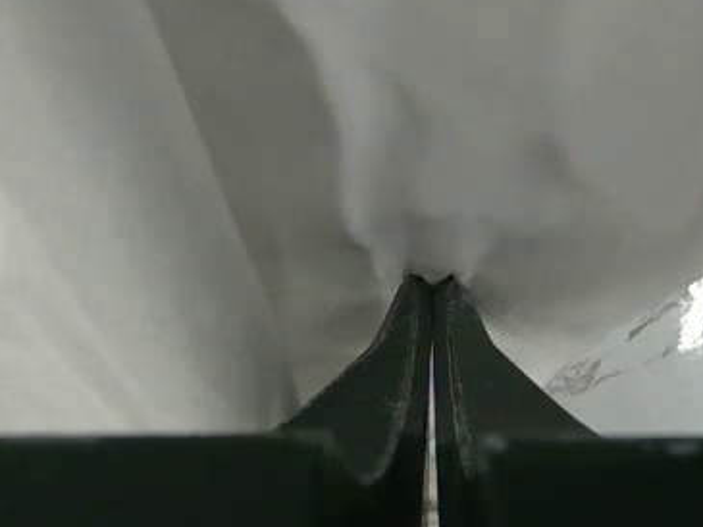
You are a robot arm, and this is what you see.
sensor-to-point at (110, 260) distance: 14 centimeters.
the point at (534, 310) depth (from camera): 16 centimeters.
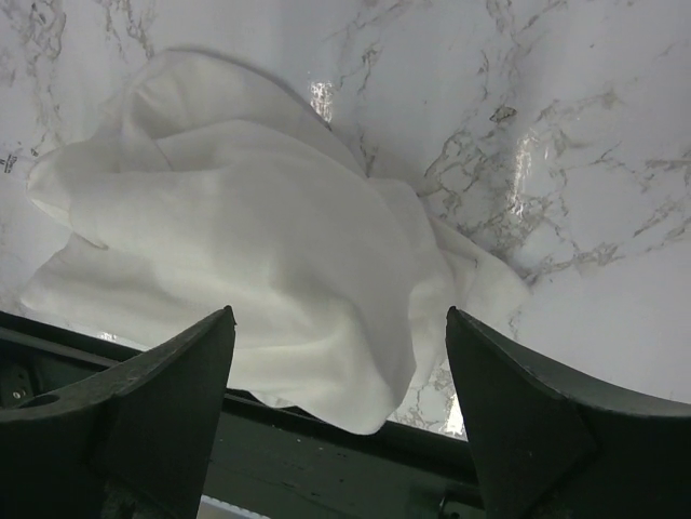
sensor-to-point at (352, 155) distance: 25 centimeters.
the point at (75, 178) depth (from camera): 22 centimeters.
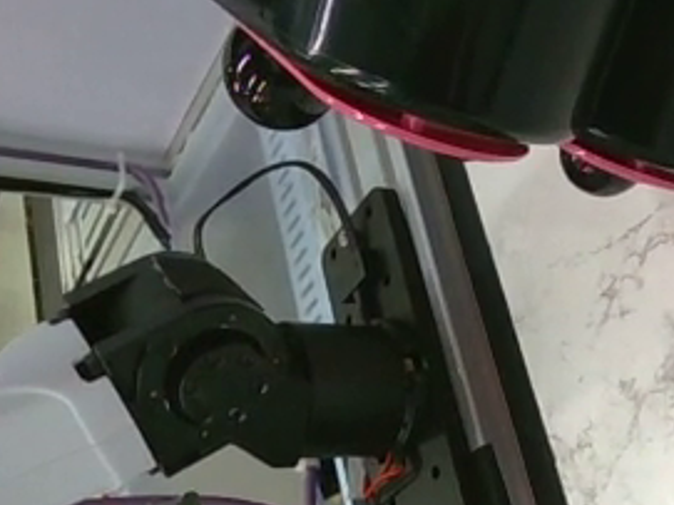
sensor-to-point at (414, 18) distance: 17 centimeters.
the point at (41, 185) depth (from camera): 75 centimeters.
